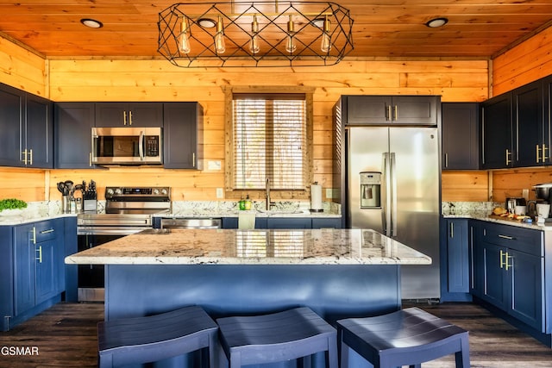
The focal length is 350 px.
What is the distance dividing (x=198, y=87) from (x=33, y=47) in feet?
6.02

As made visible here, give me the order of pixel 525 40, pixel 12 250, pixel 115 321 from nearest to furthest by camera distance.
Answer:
pixel 115 321, pixel 12 250, pixel 525 40

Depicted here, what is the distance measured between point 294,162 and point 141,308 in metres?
2.78

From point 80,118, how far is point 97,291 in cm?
186

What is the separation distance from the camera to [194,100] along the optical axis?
4.14 m

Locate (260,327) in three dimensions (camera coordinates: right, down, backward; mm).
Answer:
(-61, 549, -1327)

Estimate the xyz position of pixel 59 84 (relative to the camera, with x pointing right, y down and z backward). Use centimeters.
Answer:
(-258, -119, -415)

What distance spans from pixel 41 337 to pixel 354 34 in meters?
3.89

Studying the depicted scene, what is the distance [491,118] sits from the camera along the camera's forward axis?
12.0ft

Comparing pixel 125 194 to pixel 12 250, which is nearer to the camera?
pixel 12 250

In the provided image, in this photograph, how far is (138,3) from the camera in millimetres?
2904

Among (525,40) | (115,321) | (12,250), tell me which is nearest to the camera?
(115,321)

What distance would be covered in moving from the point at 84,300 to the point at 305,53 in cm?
360

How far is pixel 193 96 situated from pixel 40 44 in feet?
5.50

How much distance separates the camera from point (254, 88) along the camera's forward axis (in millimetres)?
4133

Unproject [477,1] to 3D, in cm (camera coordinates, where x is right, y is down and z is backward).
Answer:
(167, -151, -288)

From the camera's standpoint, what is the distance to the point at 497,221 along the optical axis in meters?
3.12

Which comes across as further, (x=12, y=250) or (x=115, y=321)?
(x=12, y=250)

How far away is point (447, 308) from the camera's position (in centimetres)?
346

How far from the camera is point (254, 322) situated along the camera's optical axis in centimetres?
137

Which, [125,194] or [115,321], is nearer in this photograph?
[115,321]

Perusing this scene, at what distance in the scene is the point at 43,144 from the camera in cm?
366

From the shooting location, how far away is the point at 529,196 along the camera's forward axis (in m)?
3.44
